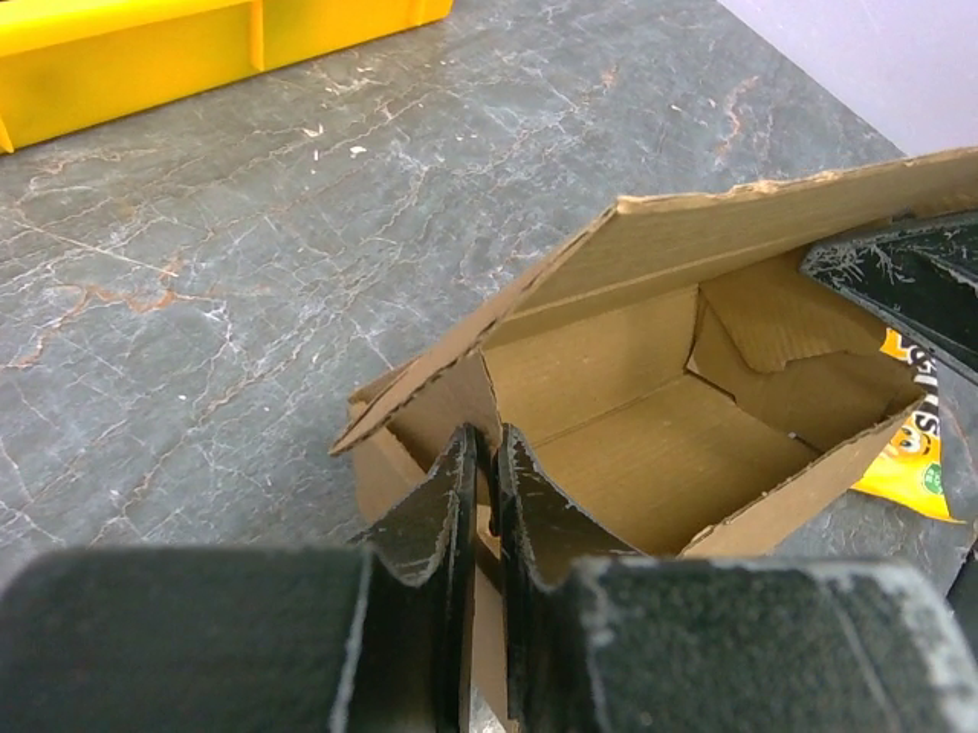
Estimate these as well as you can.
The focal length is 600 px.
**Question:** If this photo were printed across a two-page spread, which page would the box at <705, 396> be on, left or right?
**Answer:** right

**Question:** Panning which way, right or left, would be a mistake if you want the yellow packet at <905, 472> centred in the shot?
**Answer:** left

